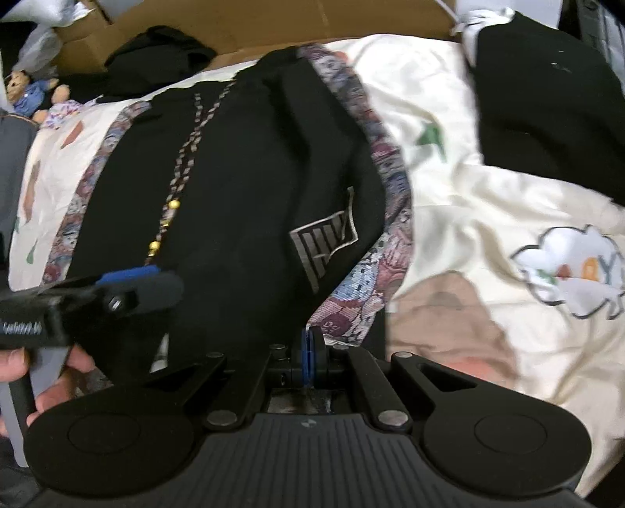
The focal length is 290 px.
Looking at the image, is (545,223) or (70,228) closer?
(545,223)

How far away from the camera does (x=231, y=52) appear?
49.6cm

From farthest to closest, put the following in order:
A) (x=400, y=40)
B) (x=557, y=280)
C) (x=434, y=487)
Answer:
1. (x=400, y=40)
2. (x=557, y=280)
3. (x=434, y=487)

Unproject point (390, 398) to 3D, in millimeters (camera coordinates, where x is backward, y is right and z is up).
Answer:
(-64, 19, -33)

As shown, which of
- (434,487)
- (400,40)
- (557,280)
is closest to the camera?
(434,487)

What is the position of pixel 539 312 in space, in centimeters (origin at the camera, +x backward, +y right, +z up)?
(-18.9, 19.6, -4.1)

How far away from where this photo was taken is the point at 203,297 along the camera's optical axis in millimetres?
257

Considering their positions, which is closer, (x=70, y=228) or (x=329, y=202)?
(x=329, y=202)

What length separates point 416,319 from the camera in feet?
0.718

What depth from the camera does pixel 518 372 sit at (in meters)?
0.173

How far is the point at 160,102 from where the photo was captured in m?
0.392

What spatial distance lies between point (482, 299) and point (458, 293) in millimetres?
22

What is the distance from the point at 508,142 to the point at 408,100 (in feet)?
0.426

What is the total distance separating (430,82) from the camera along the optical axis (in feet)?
0.988

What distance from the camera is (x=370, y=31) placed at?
38.4 cm

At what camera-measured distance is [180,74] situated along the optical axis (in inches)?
18.01

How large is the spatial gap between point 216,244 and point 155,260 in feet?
0.269

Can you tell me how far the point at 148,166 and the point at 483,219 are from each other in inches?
16.46

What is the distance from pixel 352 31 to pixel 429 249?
17.27 inches

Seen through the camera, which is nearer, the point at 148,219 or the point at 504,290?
the point at 504,290

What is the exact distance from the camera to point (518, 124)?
221 mm

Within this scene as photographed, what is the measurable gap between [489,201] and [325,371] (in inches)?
9.35

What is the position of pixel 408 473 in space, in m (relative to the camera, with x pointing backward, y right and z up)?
(-0.039, 0.017, -0.037)
